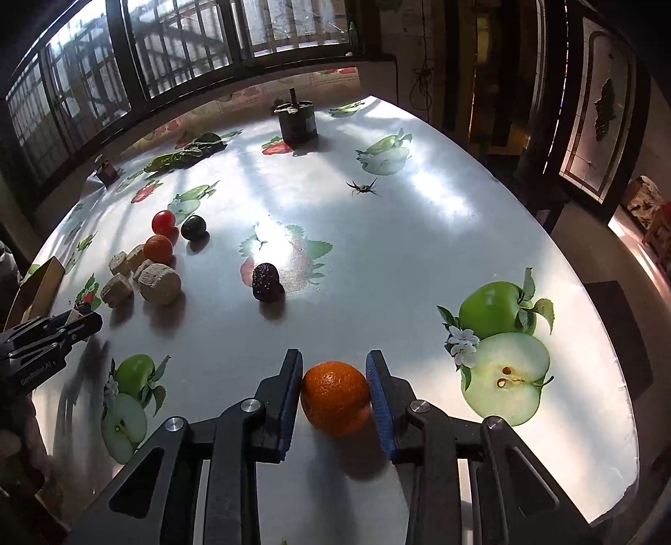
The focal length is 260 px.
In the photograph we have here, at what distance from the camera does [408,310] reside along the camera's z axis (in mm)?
151

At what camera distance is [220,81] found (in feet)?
2.68

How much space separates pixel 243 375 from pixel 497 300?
16.0 centimetres

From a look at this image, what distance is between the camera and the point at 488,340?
0.412 ft

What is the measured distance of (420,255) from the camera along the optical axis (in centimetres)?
17.5

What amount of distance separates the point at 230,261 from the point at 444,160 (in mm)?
214

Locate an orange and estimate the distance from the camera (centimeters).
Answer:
[336,398], 9.8 centimeters

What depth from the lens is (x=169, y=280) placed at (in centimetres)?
16.8

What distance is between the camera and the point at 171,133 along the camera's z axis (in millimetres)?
493

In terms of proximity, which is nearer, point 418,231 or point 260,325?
point 260,325

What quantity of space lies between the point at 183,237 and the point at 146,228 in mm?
89

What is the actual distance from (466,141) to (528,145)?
17.50 inches

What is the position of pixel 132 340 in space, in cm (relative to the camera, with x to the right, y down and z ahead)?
(-16.3, 4.2, 16.1)

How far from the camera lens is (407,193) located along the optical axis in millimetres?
218

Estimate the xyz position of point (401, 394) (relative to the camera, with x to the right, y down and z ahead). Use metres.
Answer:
(0.025, 0.038, 0.084)

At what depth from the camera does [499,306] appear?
0.13 m

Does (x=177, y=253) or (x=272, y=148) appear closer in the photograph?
(x=177, y=253)

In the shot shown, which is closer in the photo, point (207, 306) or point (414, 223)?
point (207, 306)
